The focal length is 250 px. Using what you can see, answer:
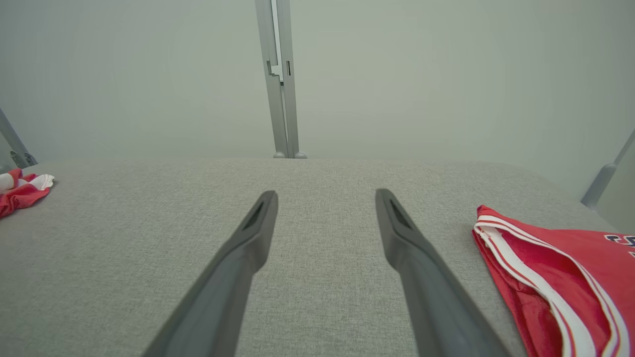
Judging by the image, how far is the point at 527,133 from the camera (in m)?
0.663

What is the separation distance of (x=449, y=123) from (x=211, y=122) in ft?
2.266

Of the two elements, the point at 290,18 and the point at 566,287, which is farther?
the point at 290,18

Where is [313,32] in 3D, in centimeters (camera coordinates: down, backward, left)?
(-35.7, -59.7, 1.0)

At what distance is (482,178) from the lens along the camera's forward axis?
15.21 inches

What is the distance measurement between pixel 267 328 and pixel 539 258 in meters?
0.255

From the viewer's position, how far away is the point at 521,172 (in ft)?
1.350

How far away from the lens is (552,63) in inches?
22.38

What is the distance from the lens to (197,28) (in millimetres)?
611

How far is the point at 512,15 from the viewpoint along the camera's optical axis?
53.2 centimetres

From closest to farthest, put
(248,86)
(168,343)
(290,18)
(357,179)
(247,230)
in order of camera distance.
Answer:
(168,343) → (247,230) → (357,179) → (290,18) → (248,86)

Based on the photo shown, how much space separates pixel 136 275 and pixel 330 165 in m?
0.298

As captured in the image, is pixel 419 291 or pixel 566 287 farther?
pixel 566 287

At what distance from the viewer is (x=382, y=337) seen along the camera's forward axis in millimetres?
188

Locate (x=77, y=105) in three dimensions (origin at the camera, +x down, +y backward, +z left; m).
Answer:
(-0.234, -0.753, 0.770)

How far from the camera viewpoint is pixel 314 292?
0.718 ft

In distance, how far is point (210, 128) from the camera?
2.464 feet

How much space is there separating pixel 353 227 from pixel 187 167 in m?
0.318

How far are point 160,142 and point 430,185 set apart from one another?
815 millimetres

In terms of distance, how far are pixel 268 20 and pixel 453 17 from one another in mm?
433

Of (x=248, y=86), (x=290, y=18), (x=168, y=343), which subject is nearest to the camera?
(x=168, y=343)

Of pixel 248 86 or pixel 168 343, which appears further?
pixel 248 86

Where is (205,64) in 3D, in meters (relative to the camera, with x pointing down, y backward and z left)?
(-0.309, -0.656, 0.303)
